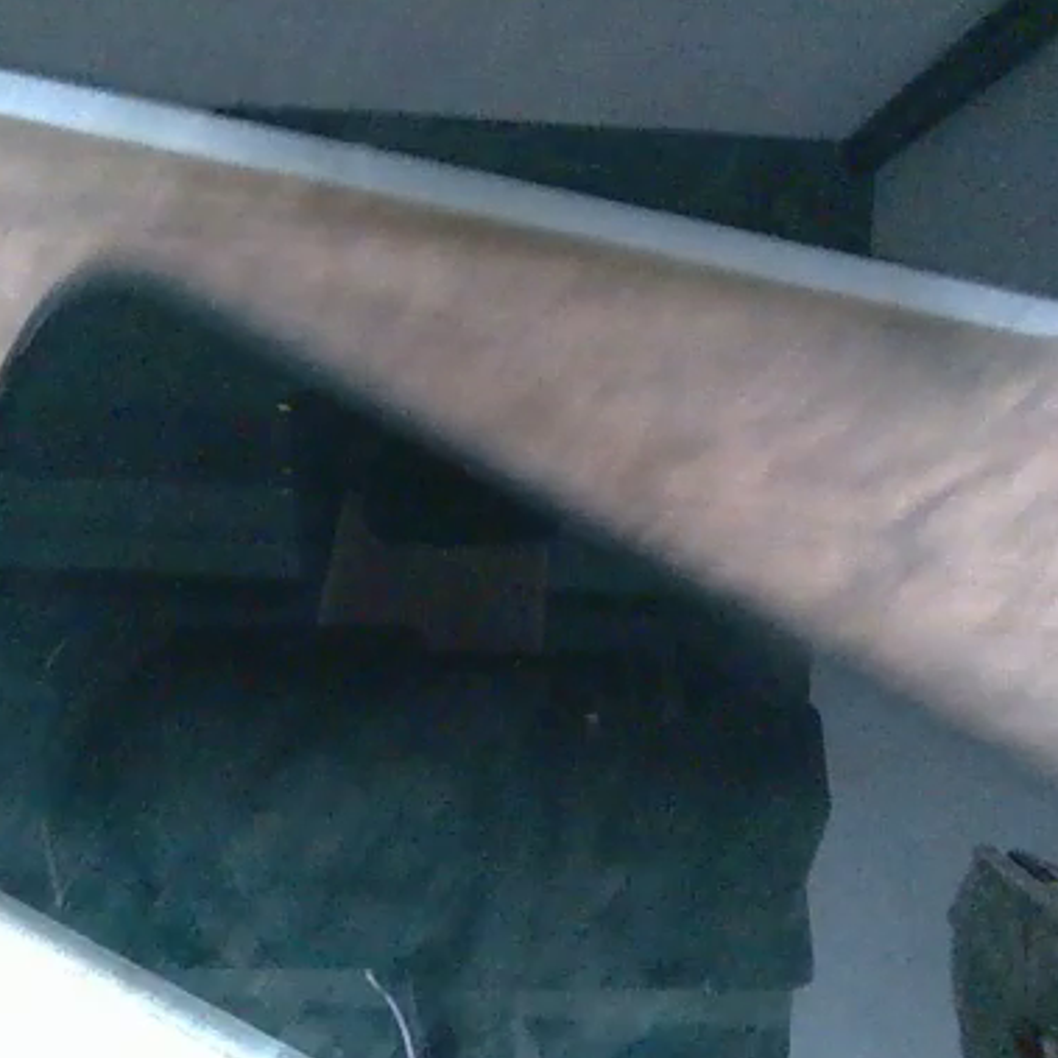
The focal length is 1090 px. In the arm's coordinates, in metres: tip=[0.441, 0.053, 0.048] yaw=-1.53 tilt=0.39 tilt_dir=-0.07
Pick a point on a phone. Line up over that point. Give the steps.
Phone: pixel (230, 668)
Going straight down, the gripper lands at: (432, 806)
Offset right in the picture ≈ -0.023 m
Offset up in the picture ≈ 0.016 m
Picture right, in the arm's axes = (cos(yaw), sin(yaw)) = (cos(-1.53), sin(-1.53)) = (0.041, -0.999)
Picture up, in the arm's axes = (-sin(yaw), cos(yaw)) = (0.999, 0.041)
Move = offset right × picture right + offset up × picture up = -0.023 × (0.041, -0.999) + 0.016 × (0.999, 0.041) = (0.015, 0.024) m
Goal = tip + move = (0.441, 0.053) + (0.015, 0.024) = (0.456, 0.077) m
Length of the move = √(0.015² + 0.024²) = 0.028 m
Already lined up (within 0.02 m)? 0.028 ≥ 0.02, so no
